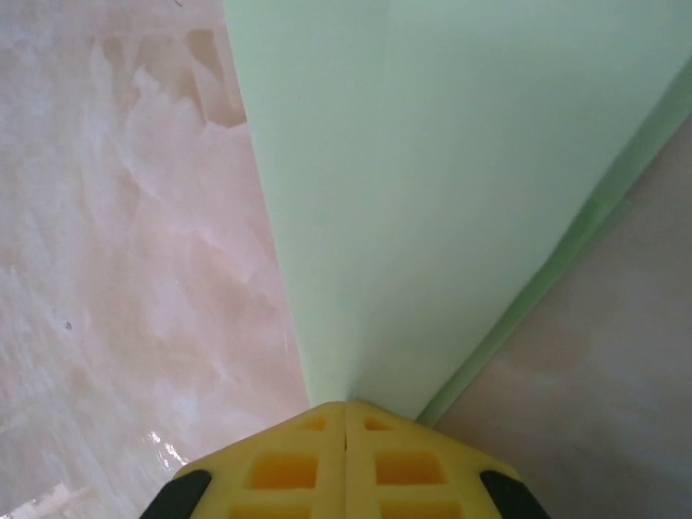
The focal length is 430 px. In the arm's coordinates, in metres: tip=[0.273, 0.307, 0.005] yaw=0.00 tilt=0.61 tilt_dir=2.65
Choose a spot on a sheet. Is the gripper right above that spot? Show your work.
Sheet: at (433, 162)
Where the gripper would land: (349, 424)
Error right in the picture ≈ 0.018 m
Error up in the picture ≈ 0.056 m
Picture right, in the arm's axes = (cos(yaw), sin(yaw)) = (cos(0.00), sin(0.00)) = (1.000, 0.000)
Picture up, in the arm's axes = (-sin(yaw), cos(yaw)) = (0.000, 1.000)
Move = error right × picture right + error up × picture up = 0.018 × (1.000, 0.000) + 0.056 × (0.000, 1.000) = (0.018, 0.056) m
Target = tip + move = (0.273, 0.307) + (0.018, 0.056) = (0.291, 0.363) m
Distance to move = √(0.018² + 0.056²) = 0.059 m
Lined up (within 0.02 m)? 0.059 ≥ 0.02, so no
